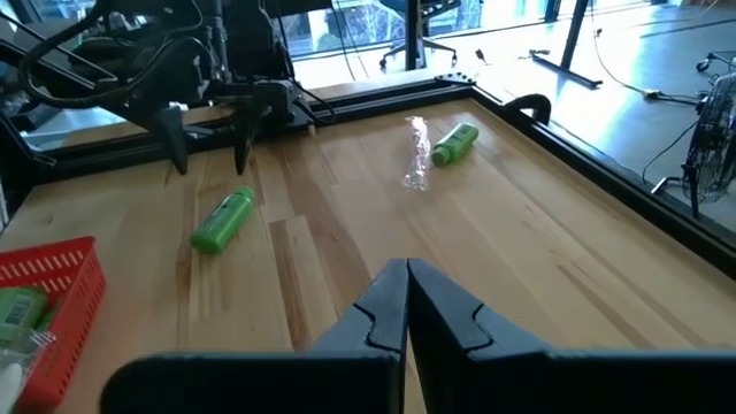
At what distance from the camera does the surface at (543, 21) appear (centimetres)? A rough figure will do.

383 centimetres

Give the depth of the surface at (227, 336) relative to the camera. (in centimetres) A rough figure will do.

33 centimetres

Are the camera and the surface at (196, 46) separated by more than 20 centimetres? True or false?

true

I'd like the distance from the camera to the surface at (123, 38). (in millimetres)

837 millimetres

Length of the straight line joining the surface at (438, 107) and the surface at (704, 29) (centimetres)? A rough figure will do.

468 centimetres

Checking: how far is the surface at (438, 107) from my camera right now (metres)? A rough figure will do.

0.68 metres

